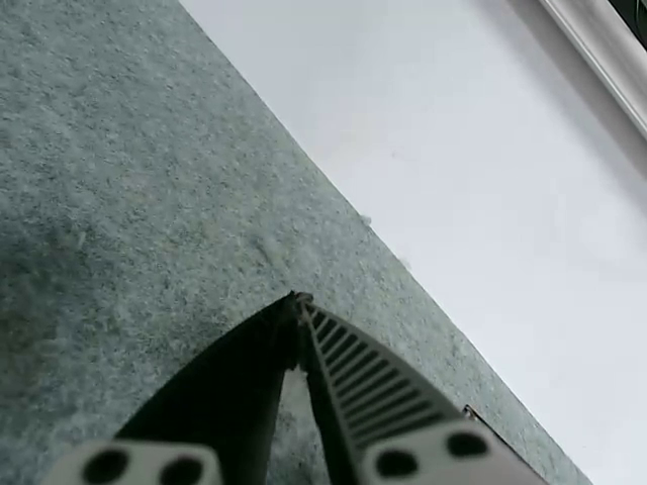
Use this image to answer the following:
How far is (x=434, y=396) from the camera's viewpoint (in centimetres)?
9.0

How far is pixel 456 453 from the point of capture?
7.4 cm

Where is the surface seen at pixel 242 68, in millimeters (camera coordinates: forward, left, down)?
(460, 81, -177)

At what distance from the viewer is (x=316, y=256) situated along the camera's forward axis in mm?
368

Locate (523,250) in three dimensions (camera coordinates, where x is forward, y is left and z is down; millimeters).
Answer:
(439, -192, 6)

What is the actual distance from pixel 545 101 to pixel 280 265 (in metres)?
0.266

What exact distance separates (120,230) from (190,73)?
7.98 inches

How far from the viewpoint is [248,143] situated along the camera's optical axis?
0.391 m

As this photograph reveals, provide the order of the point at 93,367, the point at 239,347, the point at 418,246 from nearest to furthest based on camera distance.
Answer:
1. the point at 239,347
2. the point at 93,367
3. the point at 418,246

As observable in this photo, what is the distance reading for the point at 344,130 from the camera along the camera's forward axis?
451 mm

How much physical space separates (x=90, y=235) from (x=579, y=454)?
54.1 cm

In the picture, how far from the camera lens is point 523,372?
487mm

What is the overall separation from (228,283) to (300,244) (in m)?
0.095

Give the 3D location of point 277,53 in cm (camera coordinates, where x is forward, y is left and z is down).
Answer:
(44.5, 4.4, -18.6)

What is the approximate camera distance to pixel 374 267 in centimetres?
43.0

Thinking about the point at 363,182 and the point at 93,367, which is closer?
the point at 93,367

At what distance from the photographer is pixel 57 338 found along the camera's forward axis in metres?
0.187

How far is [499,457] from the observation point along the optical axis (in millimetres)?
73

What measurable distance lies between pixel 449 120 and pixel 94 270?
1.069 ft

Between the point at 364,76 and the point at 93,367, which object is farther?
the point at 364,76

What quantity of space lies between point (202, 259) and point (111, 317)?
2.85 inches

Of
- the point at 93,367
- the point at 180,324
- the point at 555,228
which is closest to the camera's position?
the point at 93,367
